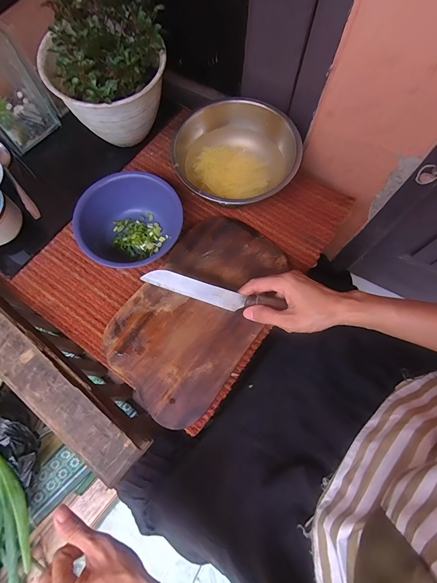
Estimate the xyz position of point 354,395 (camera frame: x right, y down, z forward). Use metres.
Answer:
(0.172, 0.131, 0.395)

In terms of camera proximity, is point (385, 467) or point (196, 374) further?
point (196, 374)

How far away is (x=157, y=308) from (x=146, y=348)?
0.059 metres

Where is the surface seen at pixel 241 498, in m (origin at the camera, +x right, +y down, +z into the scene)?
(0.029, 0.261, 0.393)

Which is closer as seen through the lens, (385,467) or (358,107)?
(385,467)

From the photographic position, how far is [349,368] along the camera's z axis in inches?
16.61

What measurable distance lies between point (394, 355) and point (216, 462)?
0.281 metres

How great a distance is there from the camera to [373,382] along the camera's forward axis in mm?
393

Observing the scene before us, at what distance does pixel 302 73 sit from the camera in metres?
0.454

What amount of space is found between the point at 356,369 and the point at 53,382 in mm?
399

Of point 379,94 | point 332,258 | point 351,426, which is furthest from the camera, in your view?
point 332,258

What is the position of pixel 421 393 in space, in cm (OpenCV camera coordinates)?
(23.4, 11.7, 36.0)

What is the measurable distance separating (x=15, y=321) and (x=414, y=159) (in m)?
0.636

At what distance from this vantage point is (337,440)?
0.376 metres

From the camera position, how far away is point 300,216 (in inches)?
20.33

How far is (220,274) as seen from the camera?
466mm

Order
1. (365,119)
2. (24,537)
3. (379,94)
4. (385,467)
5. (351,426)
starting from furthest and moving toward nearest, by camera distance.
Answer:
(24,537), (365,119), (379,94), (351,426), (385,467)

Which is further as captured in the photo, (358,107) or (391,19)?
(358,107)

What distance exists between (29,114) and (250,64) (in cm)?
38.3

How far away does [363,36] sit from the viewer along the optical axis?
36.5cm

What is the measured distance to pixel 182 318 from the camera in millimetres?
450

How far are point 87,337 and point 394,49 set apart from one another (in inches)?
21.12

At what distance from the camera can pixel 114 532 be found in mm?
794
